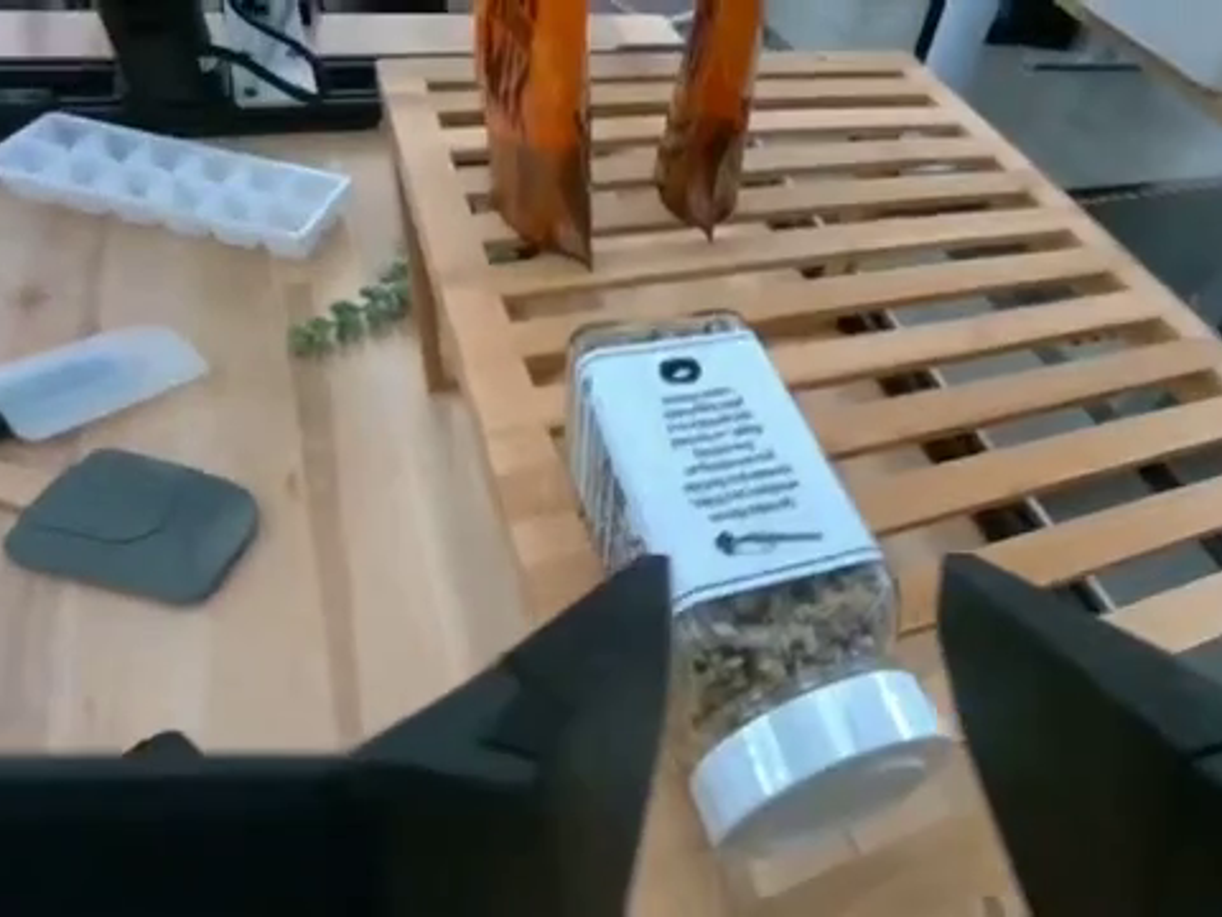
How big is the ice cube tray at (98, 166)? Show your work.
Physical span ~ 19.0 cm
Edge pixels: (0, 144), (335, 220)
Span in pixels = sqrt((335 - 0)**2 + (220 - 144)**2) = 344 px
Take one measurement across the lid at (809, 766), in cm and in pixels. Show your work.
Physical span ~ 3.4 cm
Edge pixels: (703, 820), (931, 706)
Span in pixels = sqrt((931 - 703)**2 + (820 - 706)**2) = 255 px
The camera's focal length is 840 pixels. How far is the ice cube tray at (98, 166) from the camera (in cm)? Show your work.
Distance from the camera = focal length * physical span / span in pixels = 840 * 19.0 / 344 = 46.4 cm
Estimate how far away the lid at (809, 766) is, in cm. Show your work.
Distance from the camera = focal length * physical span / span in pixels = 840 * 3.4 / 255 = 11.2 cm
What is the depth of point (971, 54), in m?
2.12
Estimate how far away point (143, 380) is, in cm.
40.5
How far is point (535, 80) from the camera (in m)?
0.22
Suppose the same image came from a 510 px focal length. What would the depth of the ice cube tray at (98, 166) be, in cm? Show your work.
Distance from the camera = focal length * physical span / span in pixels = 510 * 19.0 / 344 = 28.2 cm
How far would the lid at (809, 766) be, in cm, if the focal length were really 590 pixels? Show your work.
Distance from the camera = focal length * physical span / span in pixels = 590 * 3.4 / 255 = 7.9 cm
